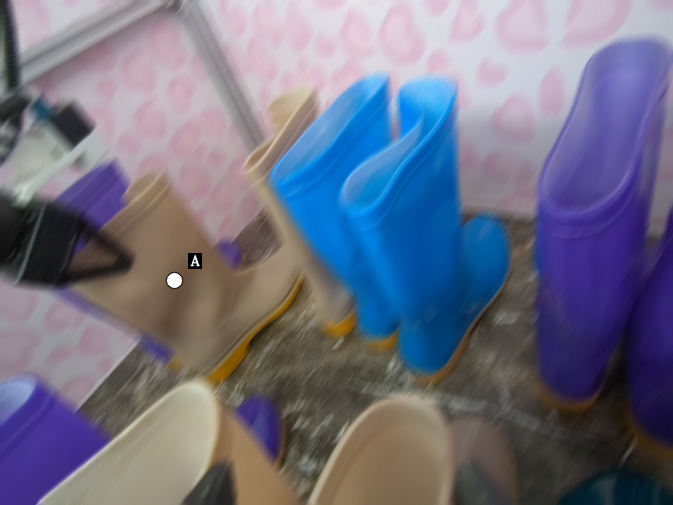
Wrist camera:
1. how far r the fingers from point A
39.5 cm
